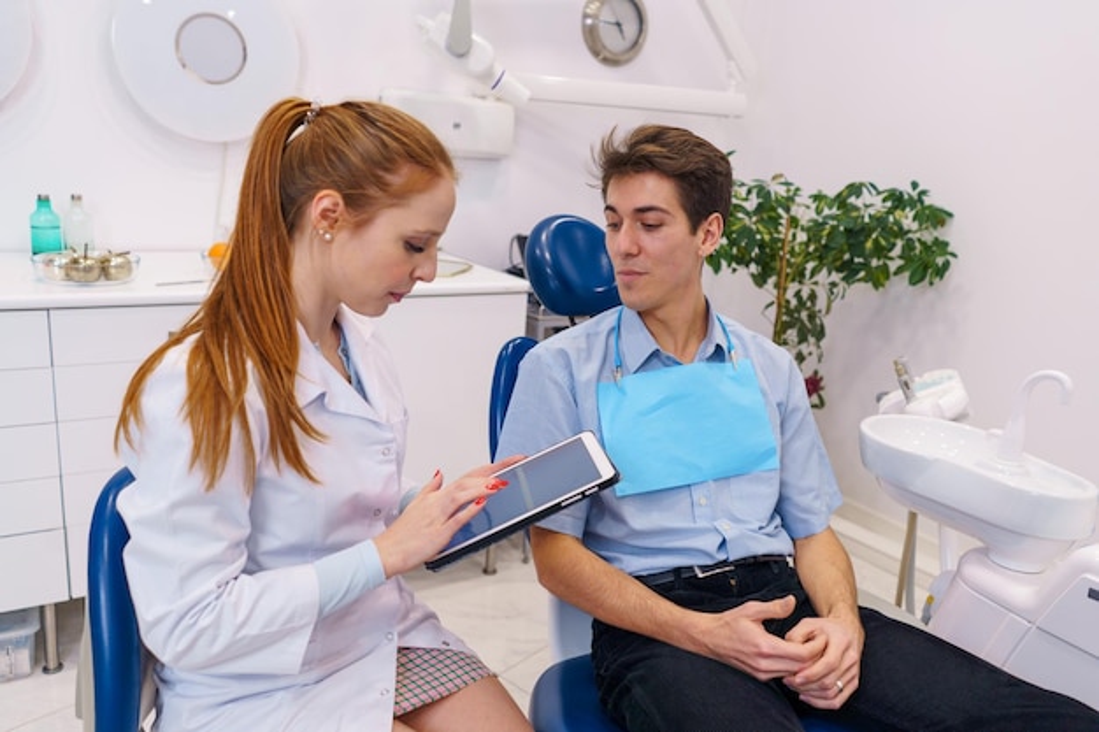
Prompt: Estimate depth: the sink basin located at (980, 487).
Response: 168.8 cm.

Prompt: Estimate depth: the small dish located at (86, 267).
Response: 215.1 cm.

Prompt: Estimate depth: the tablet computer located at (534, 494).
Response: 143.9 cm.

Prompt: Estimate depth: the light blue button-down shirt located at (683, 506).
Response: 168.7 cm.

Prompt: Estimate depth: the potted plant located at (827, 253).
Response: 266.6 cm.

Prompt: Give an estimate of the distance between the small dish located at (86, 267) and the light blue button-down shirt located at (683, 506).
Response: 110.1 cm.

